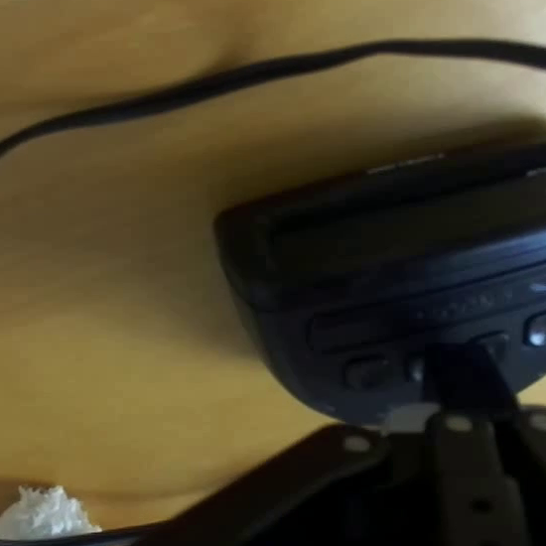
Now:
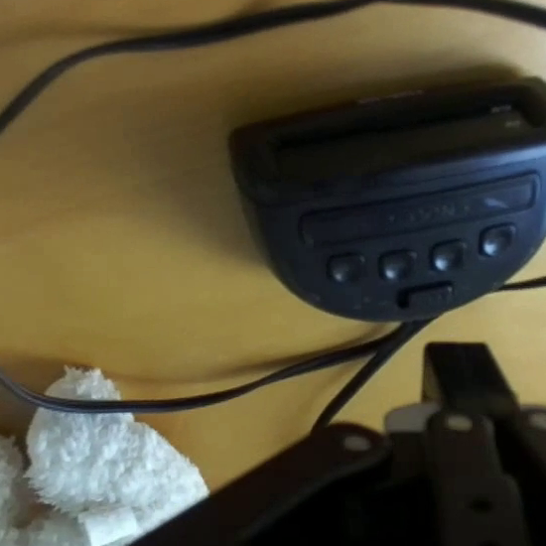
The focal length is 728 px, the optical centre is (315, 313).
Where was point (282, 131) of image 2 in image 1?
[276, 210]
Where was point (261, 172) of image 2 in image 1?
[254, 264]
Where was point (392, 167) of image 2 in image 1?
[416, 252]
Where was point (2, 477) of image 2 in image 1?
out of view
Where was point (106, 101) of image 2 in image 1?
[58, 182]
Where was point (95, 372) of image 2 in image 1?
[57, 492]
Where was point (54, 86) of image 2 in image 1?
out of view
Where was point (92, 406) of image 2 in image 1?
out of view
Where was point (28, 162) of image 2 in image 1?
out of view
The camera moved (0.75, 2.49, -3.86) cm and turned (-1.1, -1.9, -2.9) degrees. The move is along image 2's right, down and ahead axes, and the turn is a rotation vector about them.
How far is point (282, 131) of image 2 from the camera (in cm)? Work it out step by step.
Match in image 1: (276, 210)
Lens distortion: small
With the camera's turn undone = (276, 210) rotated by (1.1, 1.9, 2.9) degrees = (306, 195)
Disparity in y = 195 - 131 = 64 px
Pixels from centre = 195 - 313 = -118 px
Depth = (focal length × move down - pixels from centre × move ahead) / disparity = (728 × 2.49 - (-118) × (-3.86)) / 64 = (1812.72 - 455.48) / 64 = 1357.24 / 64 = 21.2 cm
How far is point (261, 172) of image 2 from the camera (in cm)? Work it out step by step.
Match in image 1: (254, 264)
Lens distortion: small
With the camera's turn undone = (254, 264) rotated by (1.1, 1.9, 2.9) degrees = (281, 248)
Disparity in y = 248 - 172 = 76 px
Pixels from centre = 248 - 313 = -65 px
Depth = (focal length × move down - pixels from centre × move ahead) / disparity = (728 × 2.49 - (-65) × (-3.86)) / 76 = (1812.72 - 250.9) / 76 = 1561.82 / 76 = 20.6 cm
